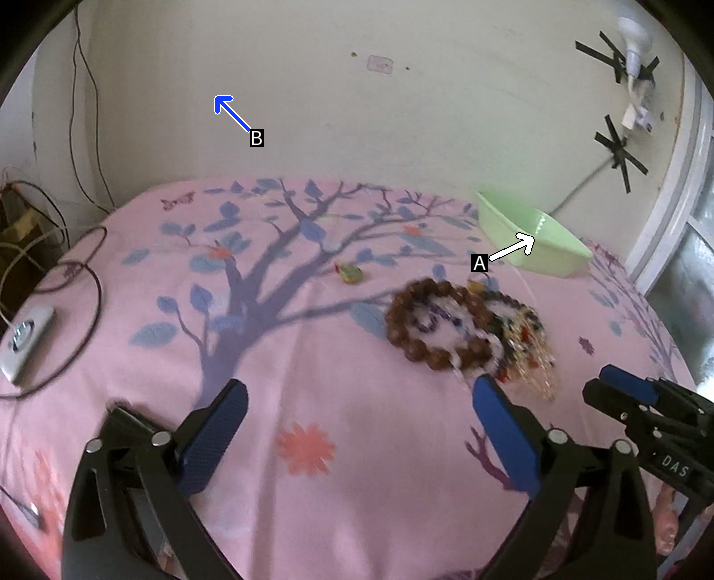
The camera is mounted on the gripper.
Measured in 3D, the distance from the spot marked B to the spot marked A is 19.3 inches.
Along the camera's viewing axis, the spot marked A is 10.8 inches out.
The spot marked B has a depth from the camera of 11.6 inches.
